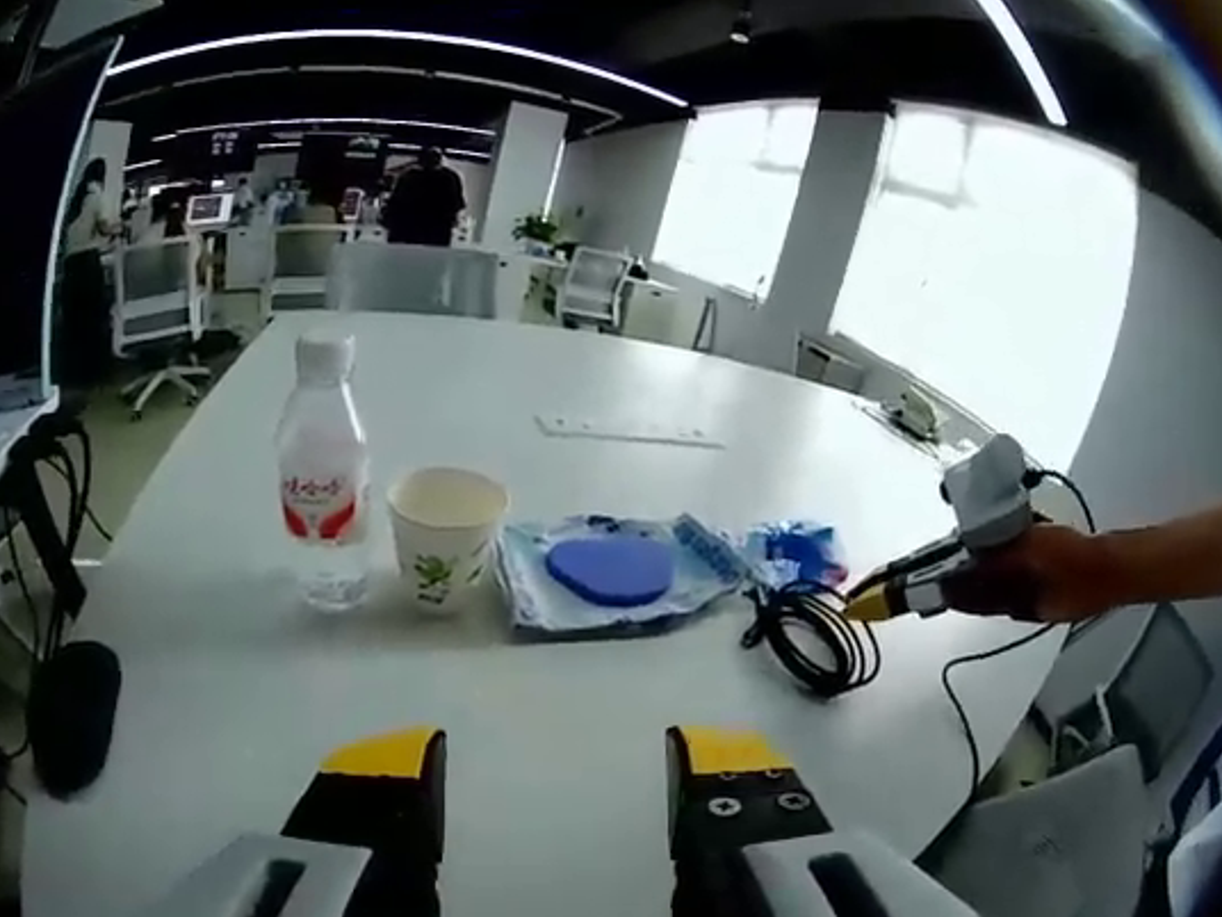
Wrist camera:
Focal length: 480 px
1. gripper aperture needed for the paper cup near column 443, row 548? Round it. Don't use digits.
six centimetres
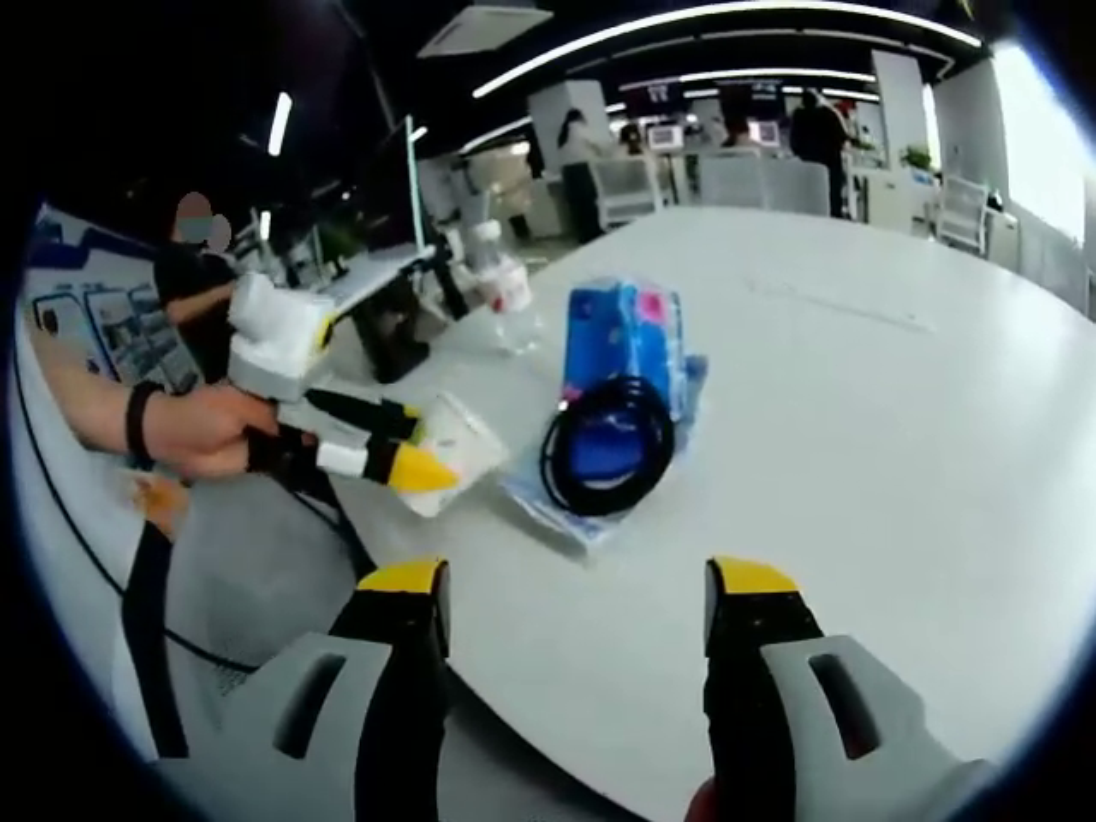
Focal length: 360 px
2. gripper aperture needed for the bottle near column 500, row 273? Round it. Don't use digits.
six centimetres
